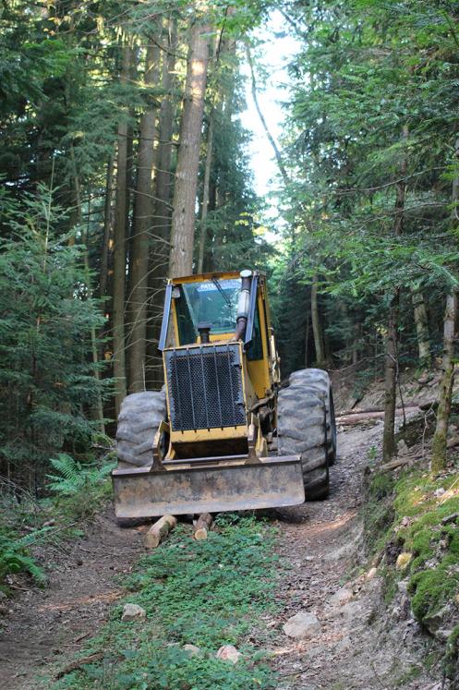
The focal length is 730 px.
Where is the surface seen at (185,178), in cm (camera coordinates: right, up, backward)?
(-93, 350, -1536)

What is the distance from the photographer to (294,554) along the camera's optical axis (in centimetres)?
747

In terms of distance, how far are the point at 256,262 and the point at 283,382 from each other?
15544 mm

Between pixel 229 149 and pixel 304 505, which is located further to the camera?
pixel 229 149

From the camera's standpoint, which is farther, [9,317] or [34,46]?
[9,317]

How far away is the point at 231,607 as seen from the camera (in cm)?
597

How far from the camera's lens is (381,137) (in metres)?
7.36

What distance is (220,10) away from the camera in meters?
11.5

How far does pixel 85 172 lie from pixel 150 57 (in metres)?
6.04

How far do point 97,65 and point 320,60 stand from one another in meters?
10.9

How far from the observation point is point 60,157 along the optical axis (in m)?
16.9

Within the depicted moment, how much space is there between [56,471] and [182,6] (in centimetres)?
918

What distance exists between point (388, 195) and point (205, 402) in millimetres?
3871

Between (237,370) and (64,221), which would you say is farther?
(64,221)

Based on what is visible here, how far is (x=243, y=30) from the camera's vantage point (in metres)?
12.8

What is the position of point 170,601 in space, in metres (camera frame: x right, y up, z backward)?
(-0.51, -2.20, -6.20)

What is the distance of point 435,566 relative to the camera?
442cm

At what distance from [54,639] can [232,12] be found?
1255 cm

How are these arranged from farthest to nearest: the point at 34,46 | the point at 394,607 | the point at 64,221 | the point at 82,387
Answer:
the point at 64,221
the point at 82,387
the point at 34,46
the point at 394,607

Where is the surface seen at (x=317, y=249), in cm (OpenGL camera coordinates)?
(101, 109, -836)

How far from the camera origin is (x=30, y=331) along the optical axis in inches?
408

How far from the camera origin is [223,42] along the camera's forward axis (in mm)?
19145

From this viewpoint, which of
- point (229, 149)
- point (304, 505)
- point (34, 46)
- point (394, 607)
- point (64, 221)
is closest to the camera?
point (394, 607)
